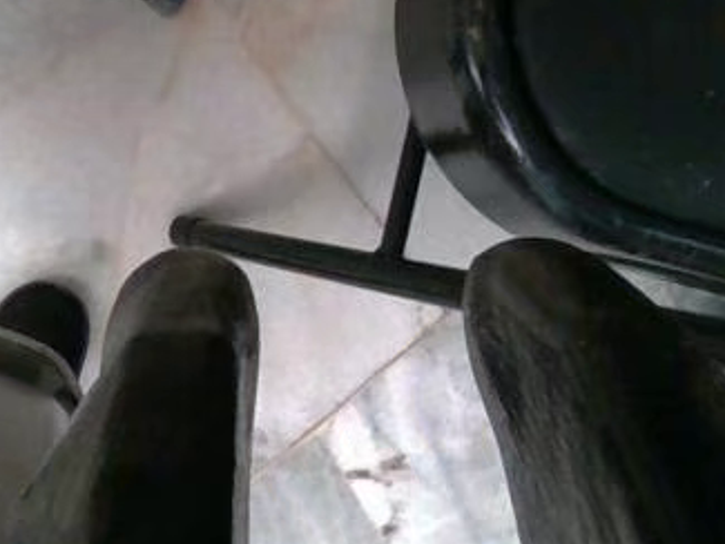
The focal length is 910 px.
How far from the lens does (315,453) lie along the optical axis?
2.145 feet

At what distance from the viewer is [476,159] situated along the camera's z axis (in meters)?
0.257

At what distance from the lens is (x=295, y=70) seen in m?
0.608

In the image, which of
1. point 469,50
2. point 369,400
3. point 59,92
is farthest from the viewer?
point 369,400

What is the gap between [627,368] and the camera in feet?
0.247

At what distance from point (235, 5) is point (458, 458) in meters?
0.359

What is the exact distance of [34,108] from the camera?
22.26 inches

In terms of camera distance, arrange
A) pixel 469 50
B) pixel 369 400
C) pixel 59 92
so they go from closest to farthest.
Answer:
1. pixel 469 50
2. pixel 59 92
3. pixel 369 400

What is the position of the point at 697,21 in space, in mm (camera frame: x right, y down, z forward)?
(88, -67, 252)

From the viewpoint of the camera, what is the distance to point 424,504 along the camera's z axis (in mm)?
685

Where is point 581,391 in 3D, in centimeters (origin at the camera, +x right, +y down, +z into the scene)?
(1.7, 0.9, 7.6)

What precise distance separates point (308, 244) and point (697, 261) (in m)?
0.310

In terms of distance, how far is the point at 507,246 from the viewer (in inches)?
3.97

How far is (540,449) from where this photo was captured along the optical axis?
83mm

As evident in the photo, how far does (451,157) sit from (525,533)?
0.188 metres

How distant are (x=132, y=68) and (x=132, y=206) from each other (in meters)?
0.092

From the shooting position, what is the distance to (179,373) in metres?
0.072

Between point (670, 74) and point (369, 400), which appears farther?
point (369, 400)

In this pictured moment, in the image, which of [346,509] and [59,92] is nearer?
[59,92]

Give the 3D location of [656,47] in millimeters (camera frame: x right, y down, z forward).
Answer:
(77, -60, 250)

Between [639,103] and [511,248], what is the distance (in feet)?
0.546

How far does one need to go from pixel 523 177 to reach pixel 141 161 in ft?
1.281
